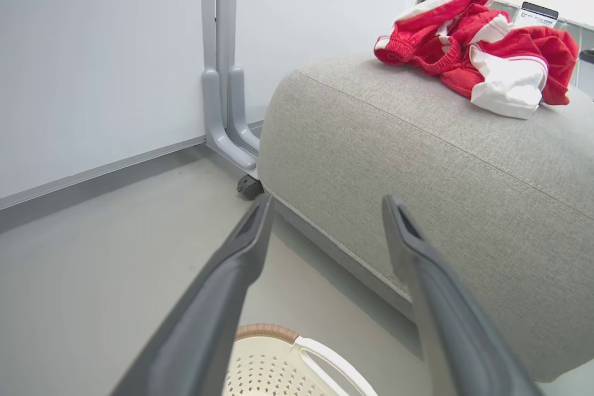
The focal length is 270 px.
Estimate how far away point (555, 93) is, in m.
0.349
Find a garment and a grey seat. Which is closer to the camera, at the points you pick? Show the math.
Garment: pixel (504, 65), depth ≈ 30.7 cm
Grey seat: pixel (535, 209), depth ≈ 26.0 cm
Depths: 26.0 < 30.7
Closer: grey seat
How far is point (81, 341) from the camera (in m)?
0.339
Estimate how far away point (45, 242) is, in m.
0.428
